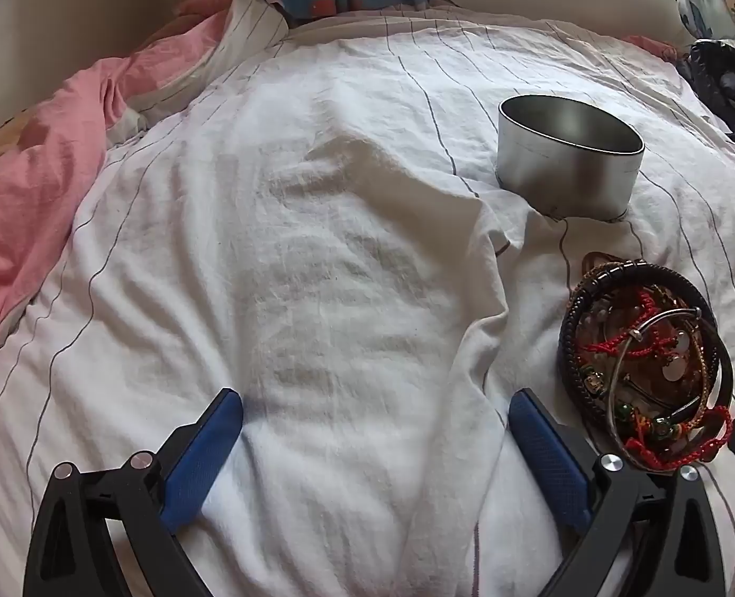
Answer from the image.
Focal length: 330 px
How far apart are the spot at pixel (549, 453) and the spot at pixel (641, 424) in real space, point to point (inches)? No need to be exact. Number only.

2

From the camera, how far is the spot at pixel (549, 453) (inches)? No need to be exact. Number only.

3

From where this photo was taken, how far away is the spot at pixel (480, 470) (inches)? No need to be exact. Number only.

3

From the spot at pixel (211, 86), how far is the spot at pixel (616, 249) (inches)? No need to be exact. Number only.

23

